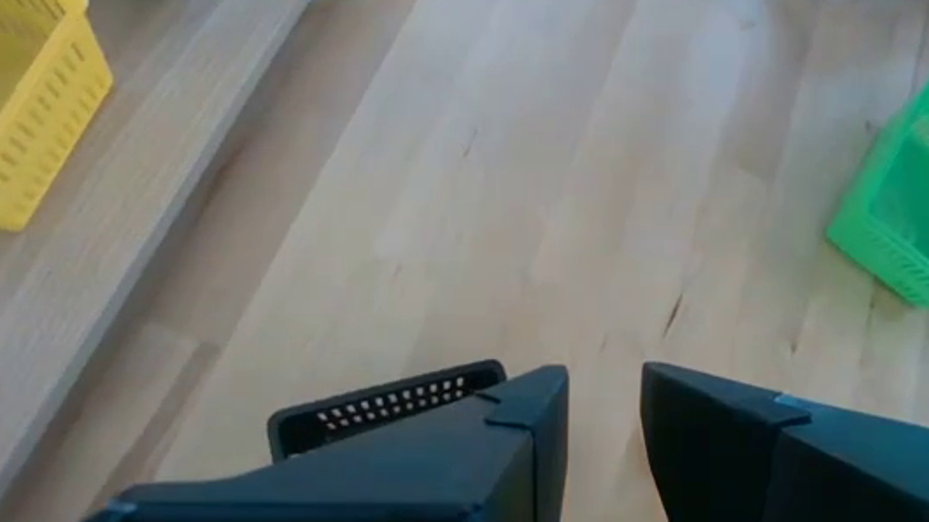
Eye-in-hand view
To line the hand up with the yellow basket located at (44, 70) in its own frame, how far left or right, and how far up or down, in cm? Shift 22.7 cm left and 6.4 cm up.
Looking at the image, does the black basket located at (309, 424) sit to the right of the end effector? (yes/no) no
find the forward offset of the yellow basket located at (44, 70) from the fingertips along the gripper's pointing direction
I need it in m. 0.164 m ahead.
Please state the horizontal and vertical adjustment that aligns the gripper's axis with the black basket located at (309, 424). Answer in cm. Move 12.3 cm left and 9.4 cm down.
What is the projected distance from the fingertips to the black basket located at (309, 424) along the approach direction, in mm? 135 mm or so.
